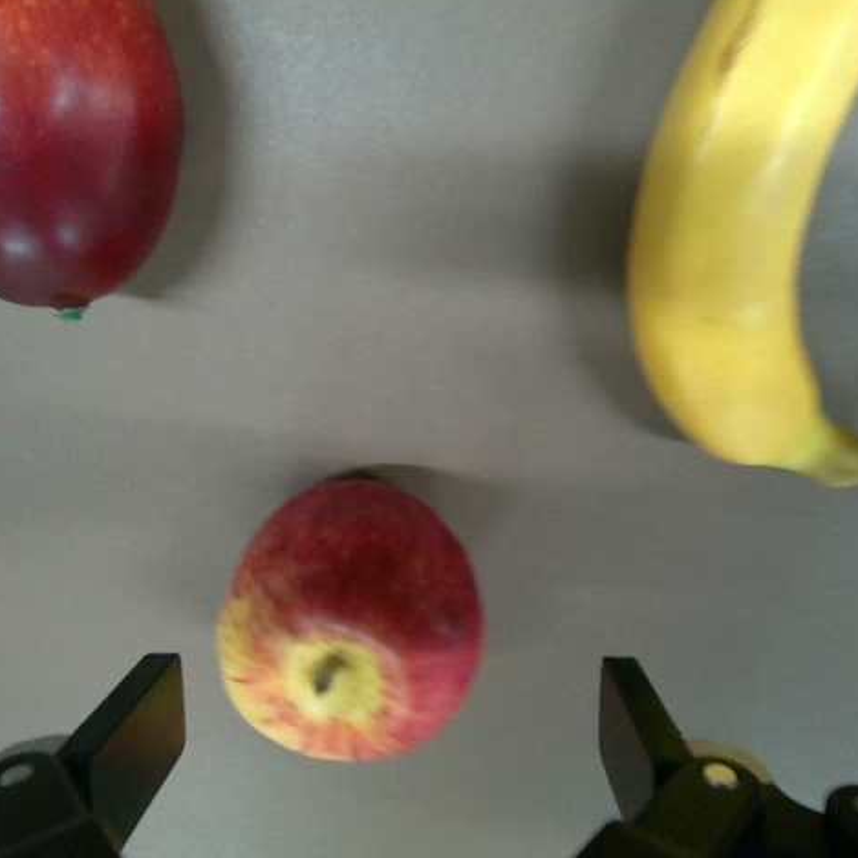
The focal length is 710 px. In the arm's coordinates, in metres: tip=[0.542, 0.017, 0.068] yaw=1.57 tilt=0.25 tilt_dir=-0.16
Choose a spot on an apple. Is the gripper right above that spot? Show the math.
Apple: pixel (352, 621)
Where the gripper would land: (394, 673)
Gap right in the image ≈ -0.009 m
Gap up in the image ≈ 0.015 m
Image right, in the arm's axes = (cos(yaw), sin(yaw)) = (cos(1.57), sin(1.57)) = (0.001, 1.000)
Image up, in the arm's axes = (-sin(yaw), cos(yaw)) = (-1.000, 0.001)
Move = gap right * image right + gap up * image up = -0.009 * (0.001, 1.000) + 0.015 * (-1.000, 0.001) = (-0.015, -0.009) m
Target = tip + move = (0.542, 0.017) + (-0.015, -0.009) = (0.527, 0.008) m
Distance to move = sqrt((-0.015)^2 + (-0.009)^2) = 0.017 m
Lined up (within 0.02 m)? 0.017 < 0.02, so yes
